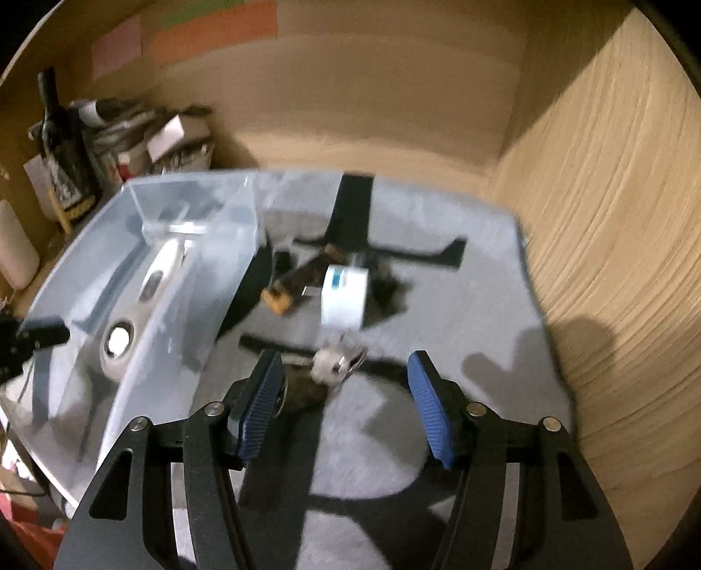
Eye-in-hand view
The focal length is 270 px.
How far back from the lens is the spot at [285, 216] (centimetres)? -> 27.7cm from the camera.
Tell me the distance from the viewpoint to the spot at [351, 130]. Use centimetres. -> I'd say 32.0cm.
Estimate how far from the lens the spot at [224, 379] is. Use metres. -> I'd say 0.167m.
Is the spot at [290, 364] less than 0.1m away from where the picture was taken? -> nope
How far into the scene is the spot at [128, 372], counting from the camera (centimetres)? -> 9.1cm, roughly.
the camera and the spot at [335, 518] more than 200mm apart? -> nope
